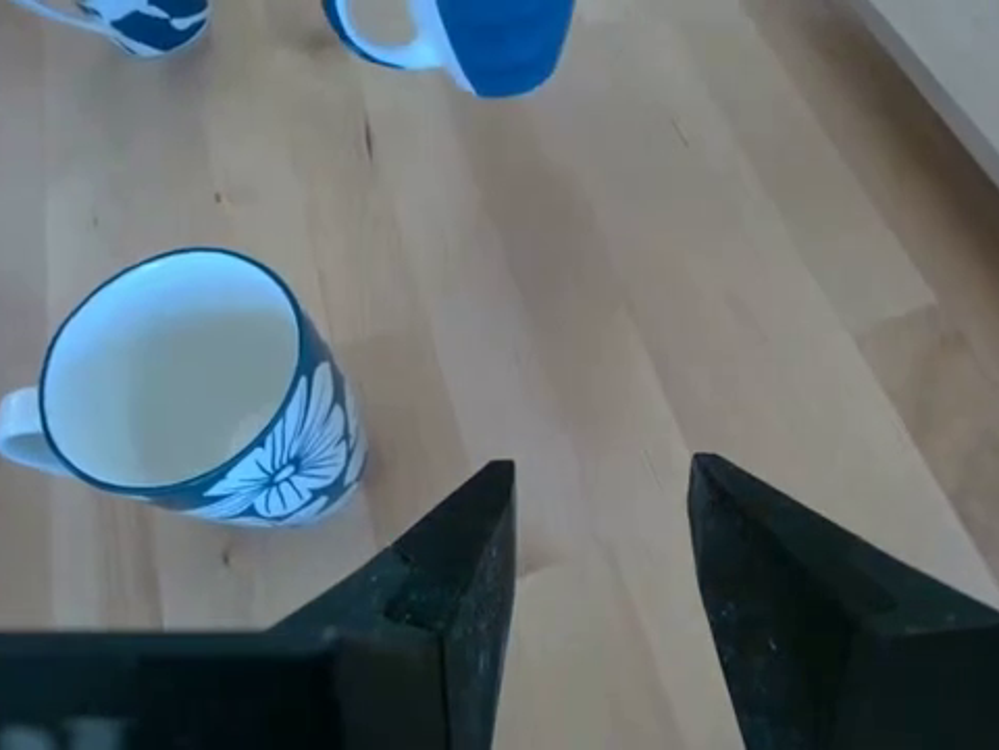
Input: how far from the mug located at (190,409) are the gripper tips right now
No need to be exact.
Output: Measured from the fingertips, the mug located at (190,409) is 16 centimeters away.
